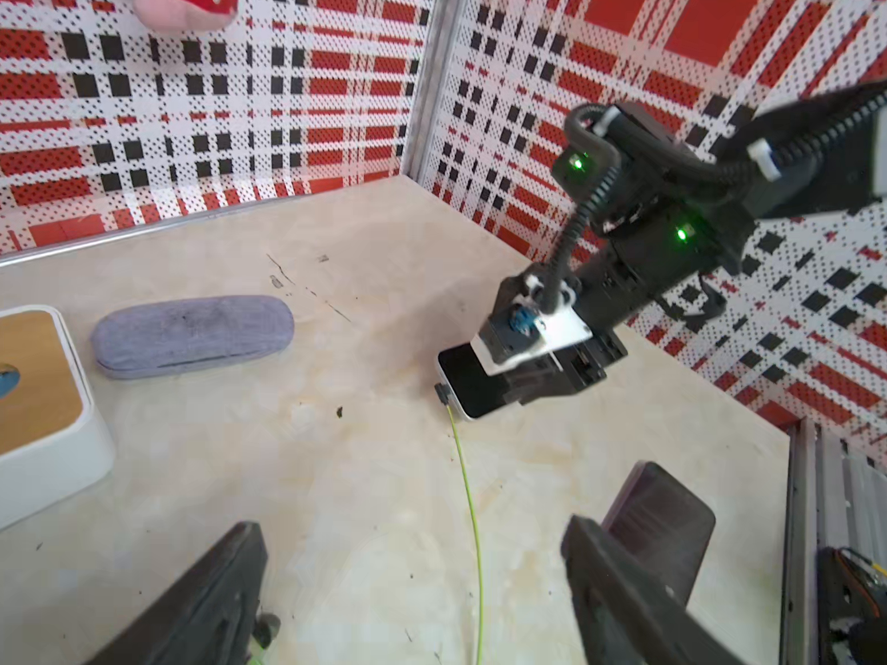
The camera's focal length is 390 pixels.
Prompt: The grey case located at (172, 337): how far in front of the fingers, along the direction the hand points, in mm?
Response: Roughly 226 millimeters.

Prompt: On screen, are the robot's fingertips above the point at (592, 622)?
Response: Yes.

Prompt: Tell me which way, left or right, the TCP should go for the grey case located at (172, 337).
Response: Left.

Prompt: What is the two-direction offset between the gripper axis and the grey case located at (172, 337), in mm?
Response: Left by 204 millimeters, then down by 71 millimeters.

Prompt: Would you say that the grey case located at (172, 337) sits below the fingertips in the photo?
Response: No.

